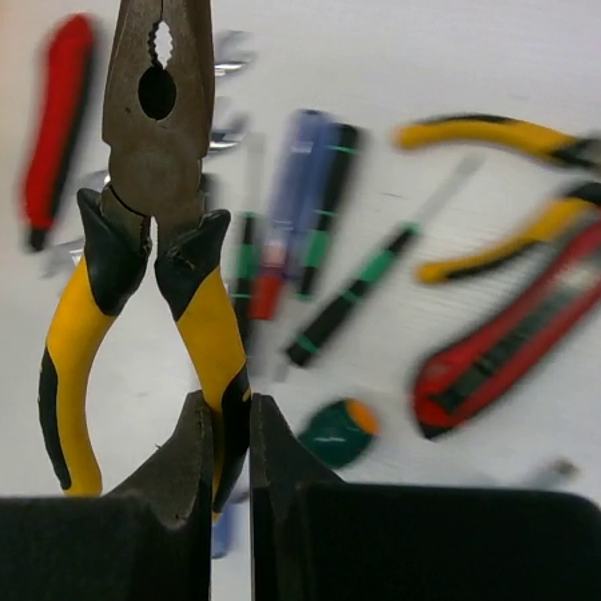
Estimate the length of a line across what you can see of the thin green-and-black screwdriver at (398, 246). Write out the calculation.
Real size ~ 14.4 cm
Opposite edges: (291, 361), (480, 160)
Size in the image = sqrt((480 - 291)**2 + (361 - 160)**2) = 276 px
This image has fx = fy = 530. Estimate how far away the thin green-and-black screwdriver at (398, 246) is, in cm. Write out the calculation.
Distance = focal length * real size / size in the image = 530 * 14.4 / 276 = 27.7 cm
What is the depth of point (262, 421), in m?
0.115
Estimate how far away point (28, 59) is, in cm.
37.8
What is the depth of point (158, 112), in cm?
10.0
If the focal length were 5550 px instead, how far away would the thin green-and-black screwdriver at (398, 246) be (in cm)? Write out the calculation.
Distance = focal length * real size / size in the image = 5550 * 14.4 / 276 = 289.6 cm
